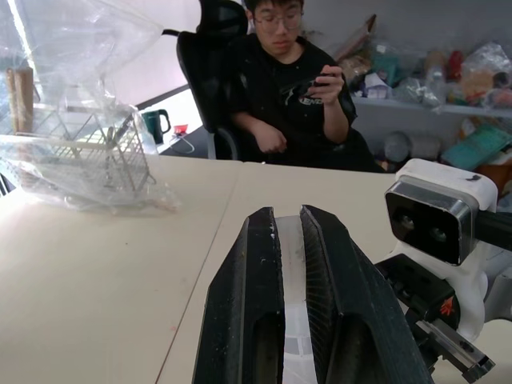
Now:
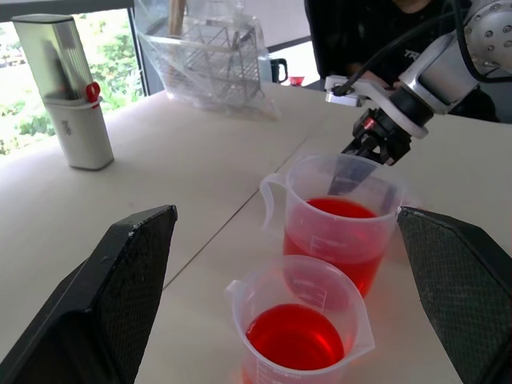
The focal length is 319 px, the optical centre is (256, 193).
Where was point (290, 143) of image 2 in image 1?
[201, 243]
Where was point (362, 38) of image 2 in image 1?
[242, 90]
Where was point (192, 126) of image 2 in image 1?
[68, 239]
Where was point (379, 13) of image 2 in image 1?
[255, 66]
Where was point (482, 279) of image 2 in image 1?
on the gripper
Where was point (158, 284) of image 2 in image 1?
on the gripper
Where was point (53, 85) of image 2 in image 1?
out of view
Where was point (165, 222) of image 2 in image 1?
on the gripper
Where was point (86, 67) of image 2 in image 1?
out of view
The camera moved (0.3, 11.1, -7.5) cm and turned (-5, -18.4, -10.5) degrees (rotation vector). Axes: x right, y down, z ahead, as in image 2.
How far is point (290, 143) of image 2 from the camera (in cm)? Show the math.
Match in image 1: (201, 243)
Lens distortion: small
Corrected for the turn = (201, 243) rotated by (5, 18.4, 10.5) degrees = (298, 213)
Disparity in y = 213 - 143 = 70 px
Pixels from centre = 213 - 193 = 20 px
Depth = (focal length * move down - pixels from centre * move ahead) / disparity = (319 * 11.1 - 20 * (-7.5)) / 70 = (3540.9 - (-150)) / 70 = 3690.9 / 70 = 52.7 cm
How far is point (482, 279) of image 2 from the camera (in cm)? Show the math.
Match in image 1: it moves with the camera, so can't triangulate
Depth by eye: about 6.3 cm
